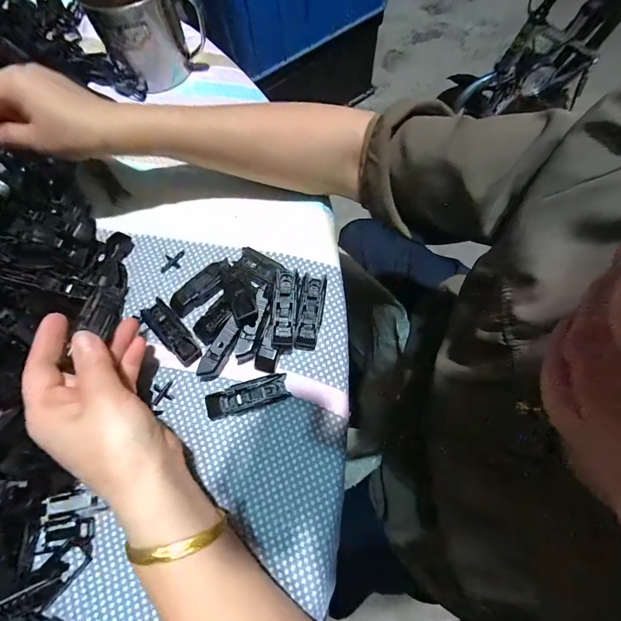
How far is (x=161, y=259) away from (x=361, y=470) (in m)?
0.366

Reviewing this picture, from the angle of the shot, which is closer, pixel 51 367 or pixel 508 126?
pixel 51 367

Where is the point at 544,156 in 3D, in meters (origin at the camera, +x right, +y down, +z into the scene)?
(0.148, -0.098, 0.217)

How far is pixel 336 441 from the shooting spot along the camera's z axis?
273mm

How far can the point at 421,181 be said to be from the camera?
279 millimetres

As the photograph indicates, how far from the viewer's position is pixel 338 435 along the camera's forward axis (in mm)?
275

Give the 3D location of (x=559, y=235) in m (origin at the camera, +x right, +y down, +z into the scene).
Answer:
(0.153, -0.046, 0.211)

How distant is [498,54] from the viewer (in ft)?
5.239

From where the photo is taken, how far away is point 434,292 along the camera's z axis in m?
0.537

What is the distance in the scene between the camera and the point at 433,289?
0.539 m

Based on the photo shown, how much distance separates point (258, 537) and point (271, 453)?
0.187ft

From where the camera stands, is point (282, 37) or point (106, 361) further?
point (282, 37)

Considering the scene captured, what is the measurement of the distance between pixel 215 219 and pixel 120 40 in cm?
21.6

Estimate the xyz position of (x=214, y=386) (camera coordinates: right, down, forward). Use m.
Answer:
(-0.082, 0.064, 0.291)

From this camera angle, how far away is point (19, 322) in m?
0.261

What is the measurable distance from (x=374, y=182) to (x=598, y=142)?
0.152 metres

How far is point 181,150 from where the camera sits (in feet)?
0.971

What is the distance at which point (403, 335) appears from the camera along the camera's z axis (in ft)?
1.759

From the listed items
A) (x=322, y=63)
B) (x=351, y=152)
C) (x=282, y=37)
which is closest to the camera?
(x=351, y=152)

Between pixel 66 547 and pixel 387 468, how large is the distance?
0.347 metres

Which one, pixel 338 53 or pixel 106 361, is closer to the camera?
pixel 106 361

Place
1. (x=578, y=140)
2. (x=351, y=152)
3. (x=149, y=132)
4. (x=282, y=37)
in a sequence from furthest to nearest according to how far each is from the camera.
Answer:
1. (x=282, y=37)
2. (x=351, y=152)
3. (x=149, y=132)
4. (x=578, y=140)
